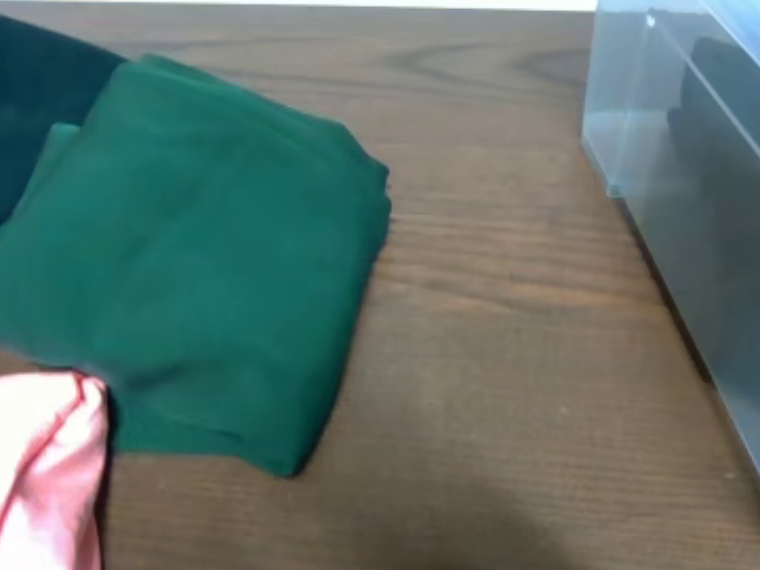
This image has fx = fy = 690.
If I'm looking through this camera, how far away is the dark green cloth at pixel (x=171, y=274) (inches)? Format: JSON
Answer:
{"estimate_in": 9.4}
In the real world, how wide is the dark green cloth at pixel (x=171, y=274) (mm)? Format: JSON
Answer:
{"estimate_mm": 124}
